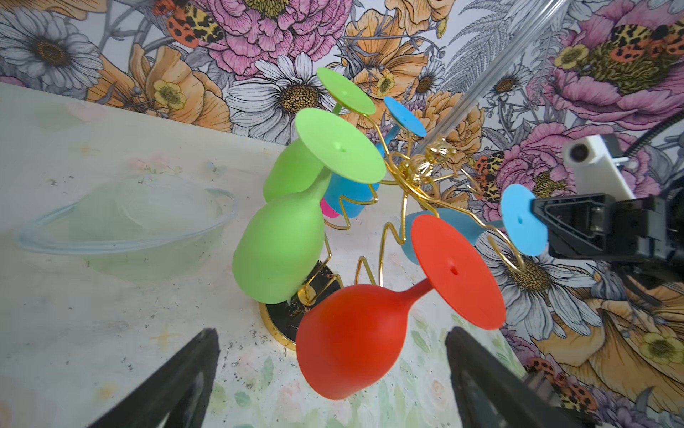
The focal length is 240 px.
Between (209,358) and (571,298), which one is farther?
(571,298)

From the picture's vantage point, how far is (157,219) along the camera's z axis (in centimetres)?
38.7

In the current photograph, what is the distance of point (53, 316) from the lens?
0.267 metres

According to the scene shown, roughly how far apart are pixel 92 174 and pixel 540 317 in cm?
106.1

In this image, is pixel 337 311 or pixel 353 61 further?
pixel 353 61

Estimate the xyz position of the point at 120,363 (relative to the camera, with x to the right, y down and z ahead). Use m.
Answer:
(-0.240, 0.166, 0.271)

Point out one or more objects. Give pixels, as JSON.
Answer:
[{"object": "clear plastic dish", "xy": [129, 223]}, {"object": "wine glass rack", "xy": [417, 170]}]

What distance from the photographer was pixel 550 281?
662 millimetres

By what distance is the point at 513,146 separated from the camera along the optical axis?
744 mm

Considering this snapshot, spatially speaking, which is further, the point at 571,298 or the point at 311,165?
the point at 571,298

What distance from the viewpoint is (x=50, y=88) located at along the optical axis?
438 millimetres

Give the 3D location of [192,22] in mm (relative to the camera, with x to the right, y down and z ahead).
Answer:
(-258, -315, 442)

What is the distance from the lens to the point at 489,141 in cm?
79.9

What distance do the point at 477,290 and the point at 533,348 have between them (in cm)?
78.6

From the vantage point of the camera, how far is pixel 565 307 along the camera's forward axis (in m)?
0.636

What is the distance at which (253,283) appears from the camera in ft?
0.751

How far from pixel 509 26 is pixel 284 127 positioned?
709 millimetres

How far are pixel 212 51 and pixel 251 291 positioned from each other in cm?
47.6
